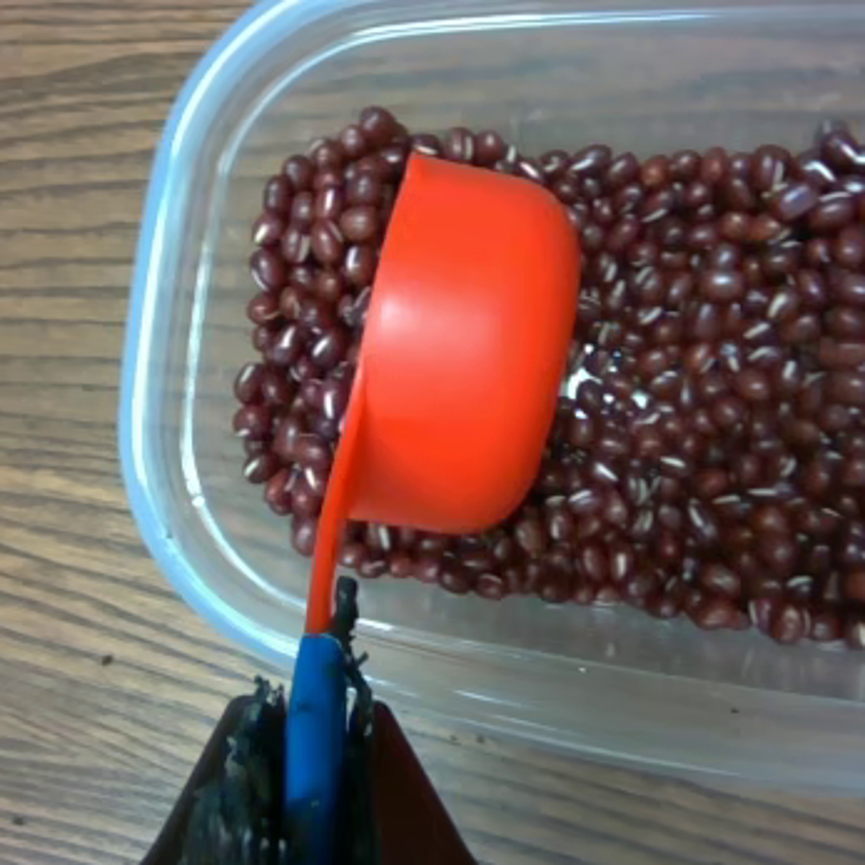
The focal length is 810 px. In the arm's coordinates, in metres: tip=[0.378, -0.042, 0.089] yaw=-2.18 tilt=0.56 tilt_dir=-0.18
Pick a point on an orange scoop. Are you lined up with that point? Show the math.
Orange scoop: at (464, 350)
Spot straight below the gripper: (333, 742)
Offset right in the image ~ 0.013 m
Offset up in the image ~ 0.051 m
Image right, in the arm's axes = (cos(yaw), sin(yaw)) = (cos(-2.18), sin(-2.18)) = (-0.572, -0.820)
Image up, in the arm's axes = (-sin(yaw), cos(yaw)) = (0.820, -0.572)
Move = offset right * image right + offset up * image up = 0.013 * (-0.572, -0.820) + 0.051 * (0.820, -0.572) = (0.034, -0.040) m
Goal = tip + move = (0.378, -0.042) + (0.034, -0.040) = (0.412, -0.082) m
Length of the move = sqrt(0.034**2 + (-0.040)**2) = 0.052 m
Lined up (within 0.02 m)? 0.052 >= 0.02, so no
